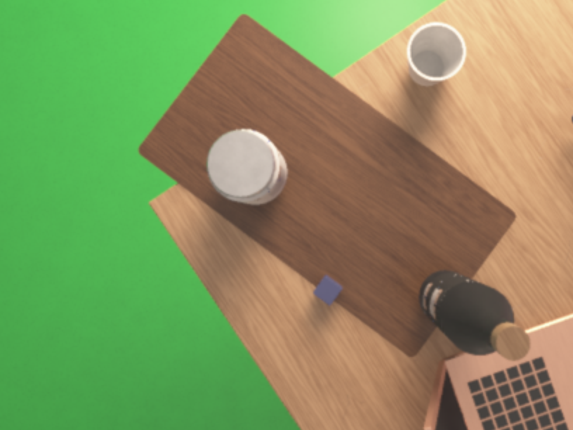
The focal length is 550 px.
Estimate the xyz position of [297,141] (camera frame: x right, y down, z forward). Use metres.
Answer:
(0.016, -0.106, 0.793)

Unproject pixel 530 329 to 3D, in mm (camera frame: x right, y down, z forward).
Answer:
(341, 160, 752)

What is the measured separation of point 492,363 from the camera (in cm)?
75.4

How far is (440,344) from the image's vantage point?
2.536 feet

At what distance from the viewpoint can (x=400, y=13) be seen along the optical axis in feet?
4.599

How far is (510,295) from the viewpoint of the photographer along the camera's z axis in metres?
0.765

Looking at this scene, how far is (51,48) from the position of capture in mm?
1483

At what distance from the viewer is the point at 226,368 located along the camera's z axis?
143.1 centimetres

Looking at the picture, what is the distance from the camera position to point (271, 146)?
0.681 metres

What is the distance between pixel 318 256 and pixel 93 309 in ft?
2.883

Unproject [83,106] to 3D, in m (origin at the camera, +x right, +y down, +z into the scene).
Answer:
(-0.522, -0.283, 1.473)

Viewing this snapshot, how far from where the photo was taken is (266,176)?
0.664 m

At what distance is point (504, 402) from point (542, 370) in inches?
2.73

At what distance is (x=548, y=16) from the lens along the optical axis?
76.4 cm
